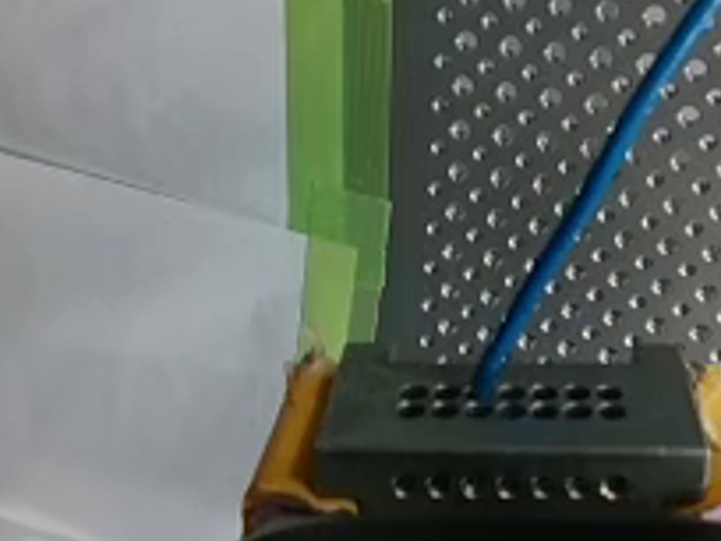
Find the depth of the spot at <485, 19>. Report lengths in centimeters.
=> about 45.5 cm
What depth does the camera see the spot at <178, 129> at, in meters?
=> about 0.530 m
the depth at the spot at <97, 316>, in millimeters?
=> about 600 mm
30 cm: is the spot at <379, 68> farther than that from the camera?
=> yes
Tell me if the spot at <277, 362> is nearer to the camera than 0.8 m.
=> yes
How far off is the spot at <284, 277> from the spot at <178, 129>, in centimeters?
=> about 8.8 cm
